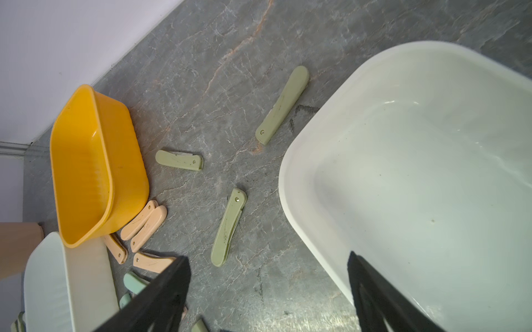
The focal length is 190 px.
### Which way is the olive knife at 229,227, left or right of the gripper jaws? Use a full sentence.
In the photo, the olive knife at 229,227 is found to the left of the gripper.

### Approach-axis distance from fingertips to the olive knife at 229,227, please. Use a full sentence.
Only counting the approach direction, the olive knife at 229,227 is forward of the fingertip plane by 0.116 metres.

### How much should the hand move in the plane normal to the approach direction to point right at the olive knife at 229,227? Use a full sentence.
Aligning the claw with the olive knife at 229,227 in the end effector's frame takes 0.049 metres left and 0.088 metres down.

